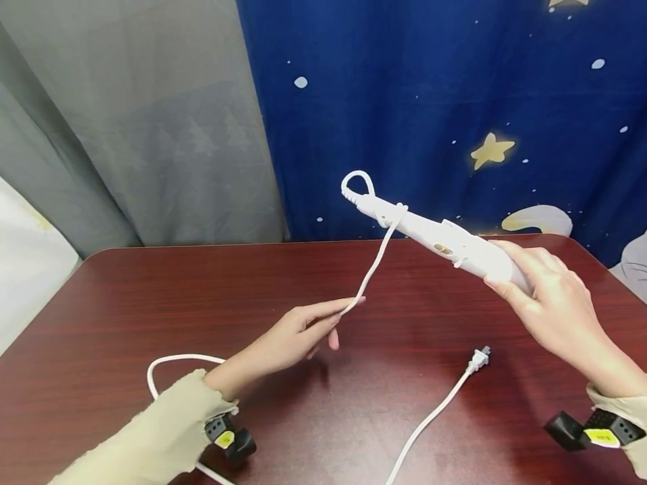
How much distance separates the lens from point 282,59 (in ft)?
1.436

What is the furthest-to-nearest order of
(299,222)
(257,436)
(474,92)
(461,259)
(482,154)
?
(299,222)
(482,154)
(474,92)
(257,436)
(461,259)

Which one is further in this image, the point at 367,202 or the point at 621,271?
the point at 621,271

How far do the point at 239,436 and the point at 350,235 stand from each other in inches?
16.98

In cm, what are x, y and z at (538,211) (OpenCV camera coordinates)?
(43.4, -6.8, 62.3)

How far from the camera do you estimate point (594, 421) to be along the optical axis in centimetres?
25.4

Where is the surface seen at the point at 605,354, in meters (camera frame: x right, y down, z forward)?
(0.231, 0.102, 0.250)

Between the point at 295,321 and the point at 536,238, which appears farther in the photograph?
the point at 536,238

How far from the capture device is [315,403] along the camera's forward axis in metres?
0.398

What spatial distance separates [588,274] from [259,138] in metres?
0.645

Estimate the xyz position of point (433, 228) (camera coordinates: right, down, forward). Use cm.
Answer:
(11.9, -1.7, 33.9)

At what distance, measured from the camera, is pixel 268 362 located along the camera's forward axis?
322 mm

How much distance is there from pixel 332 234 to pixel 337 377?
31.9 centimetres

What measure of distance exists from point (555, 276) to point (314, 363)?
12.47 inches

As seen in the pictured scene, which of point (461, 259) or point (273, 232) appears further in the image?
point (273, 232)

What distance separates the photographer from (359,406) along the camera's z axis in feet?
1.286

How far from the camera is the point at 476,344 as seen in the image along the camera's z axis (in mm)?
459

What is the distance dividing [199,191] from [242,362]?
1.306ft

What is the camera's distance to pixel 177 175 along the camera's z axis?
574 millimetres

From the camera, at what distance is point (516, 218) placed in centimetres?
63.8

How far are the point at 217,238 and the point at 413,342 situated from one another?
448 millimetres

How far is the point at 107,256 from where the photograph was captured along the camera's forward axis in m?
0.648

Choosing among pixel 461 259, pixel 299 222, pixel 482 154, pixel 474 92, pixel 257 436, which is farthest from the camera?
pixel 299 222
